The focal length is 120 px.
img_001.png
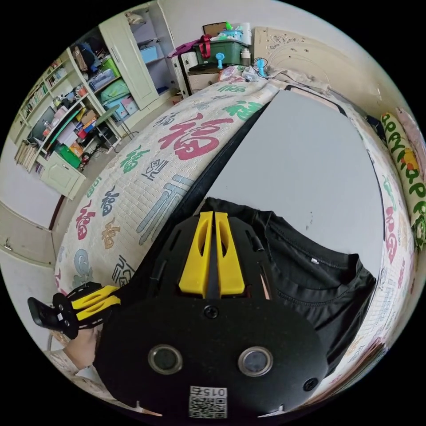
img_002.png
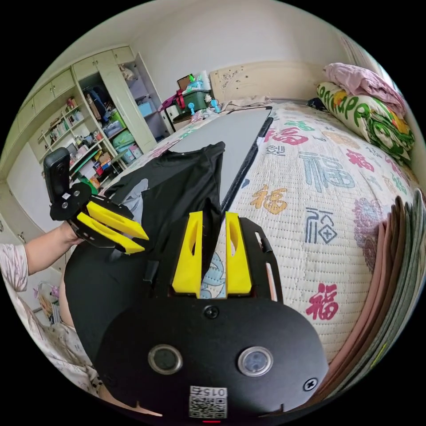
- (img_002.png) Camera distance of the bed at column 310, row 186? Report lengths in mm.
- ~247 millimeters
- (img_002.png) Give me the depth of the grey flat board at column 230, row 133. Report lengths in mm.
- ~571 millimeters
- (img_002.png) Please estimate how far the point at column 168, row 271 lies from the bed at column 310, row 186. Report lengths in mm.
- ~341 millimeters
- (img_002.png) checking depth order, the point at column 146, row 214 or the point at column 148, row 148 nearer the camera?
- The point at column 146, row 214
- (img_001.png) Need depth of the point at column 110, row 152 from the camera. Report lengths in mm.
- ~1474 millimeters
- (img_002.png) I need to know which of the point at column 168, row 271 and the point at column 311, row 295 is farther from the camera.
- The point at column 311, row 295
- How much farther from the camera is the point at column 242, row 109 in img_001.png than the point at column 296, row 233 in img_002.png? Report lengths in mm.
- 145 millimeters
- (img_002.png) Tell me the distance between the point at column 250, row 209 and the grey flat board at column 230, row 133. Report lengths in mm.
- ~519 millimeters
